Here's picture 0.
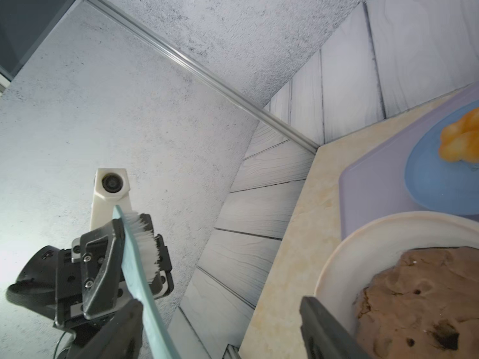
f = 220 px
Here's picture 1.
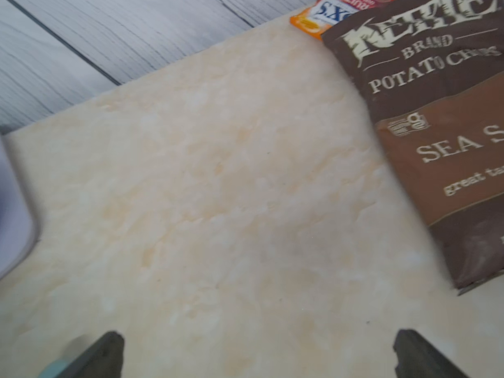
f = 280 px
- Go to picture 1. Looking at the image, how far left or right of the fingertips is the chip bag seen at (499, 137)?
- Right by 7.2 inches.
